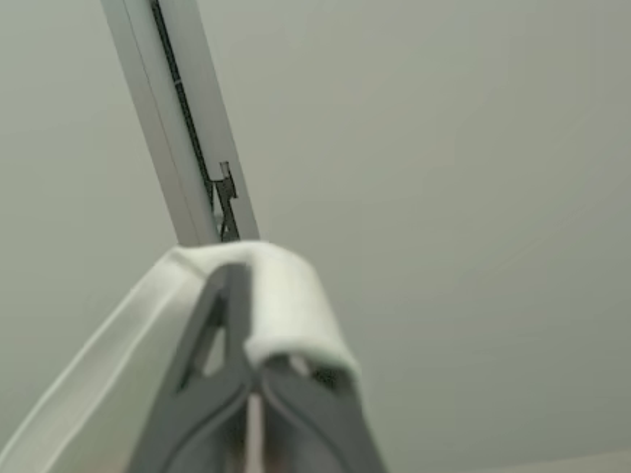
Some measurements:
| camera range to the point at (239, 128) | 0.622 m |
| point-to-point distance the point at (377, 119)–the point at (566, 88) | 0.155 m |
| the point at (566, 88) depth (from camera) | 0.597 m |
